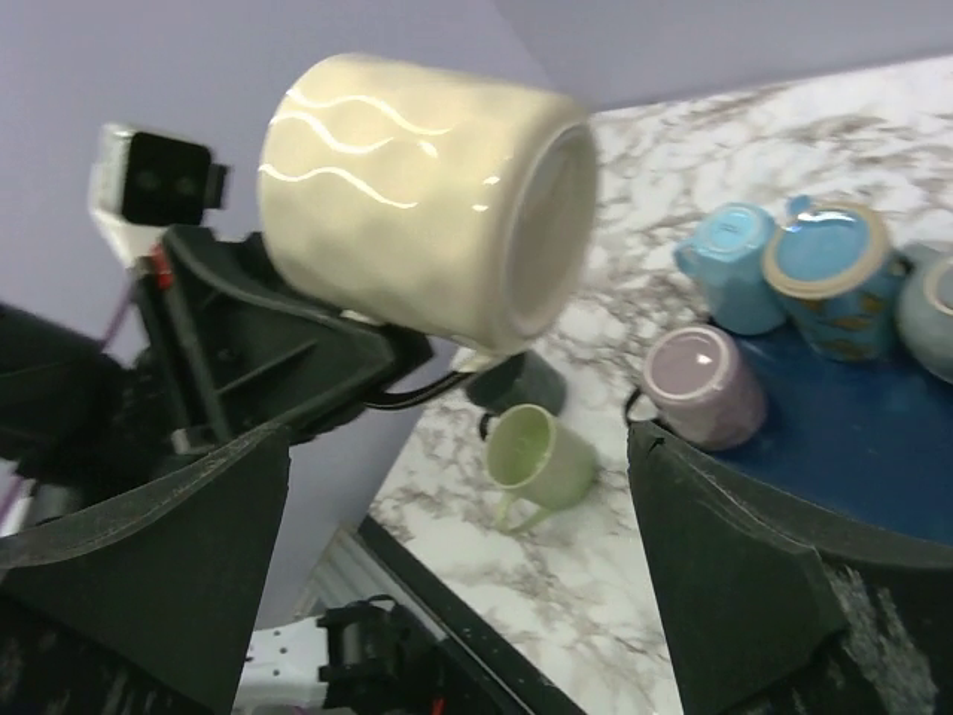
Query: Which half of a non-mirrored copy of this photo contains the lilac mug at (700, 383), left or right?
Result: right
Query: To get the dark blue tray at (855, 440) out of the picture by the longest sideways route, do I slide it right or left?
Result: left
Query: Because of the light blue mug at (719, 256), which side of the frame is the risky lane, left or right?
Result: right
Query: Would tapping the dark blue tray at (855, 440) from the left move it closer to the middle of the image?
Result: no
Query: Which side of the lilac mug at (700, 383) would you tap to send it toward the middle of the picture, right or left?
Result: right
